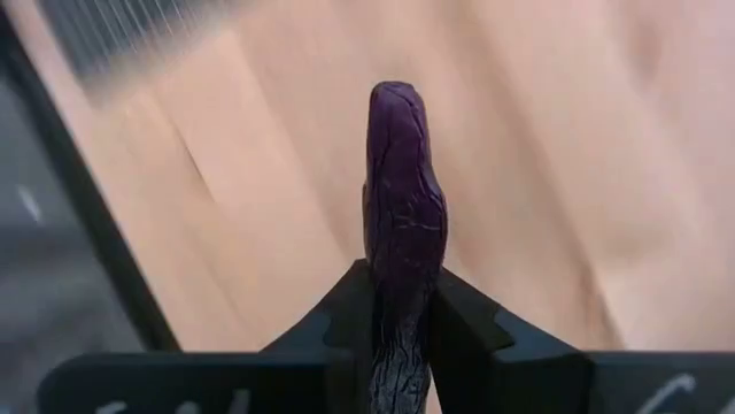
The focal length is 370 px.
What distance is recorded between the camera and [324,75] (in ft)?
0.539

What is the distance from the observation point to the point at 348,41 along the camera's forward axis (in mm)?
161

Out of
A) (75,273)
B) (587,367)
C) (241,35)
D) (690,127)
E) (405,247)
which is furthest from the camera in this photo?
(75,273)

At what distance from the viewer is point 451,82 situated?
0.155m

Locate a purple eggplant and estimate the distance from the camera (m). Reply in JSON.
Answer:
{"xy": [401, 219], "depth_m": 0.082}

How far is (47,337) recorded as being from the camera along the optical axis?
0.680ft

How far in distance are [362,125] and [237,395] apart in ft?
0.459

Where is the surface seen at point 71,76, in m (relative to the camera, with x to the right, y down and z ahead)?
(-0.149, -0.068, 0.188)

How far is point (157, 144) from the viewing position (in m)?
0.183

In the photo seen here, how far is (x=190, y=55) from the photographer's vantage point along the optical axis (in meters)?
0.175

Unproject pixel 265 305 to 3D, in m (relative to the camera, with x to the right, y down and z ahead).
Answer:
(-0.048, 0.046, 0.181)

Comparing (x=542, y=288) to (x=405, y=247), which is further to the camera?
(x=542, y=288)

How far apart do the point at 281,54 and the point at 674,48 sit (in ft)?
0.516

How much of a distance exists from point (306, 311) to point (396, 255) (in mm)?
107

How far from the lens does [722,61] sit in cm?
13.7

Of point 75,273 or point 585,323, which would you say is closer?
point 585,323

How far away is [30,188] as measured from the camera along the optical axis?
0.649 ft

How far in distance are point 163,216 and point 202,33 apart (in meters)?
0.090
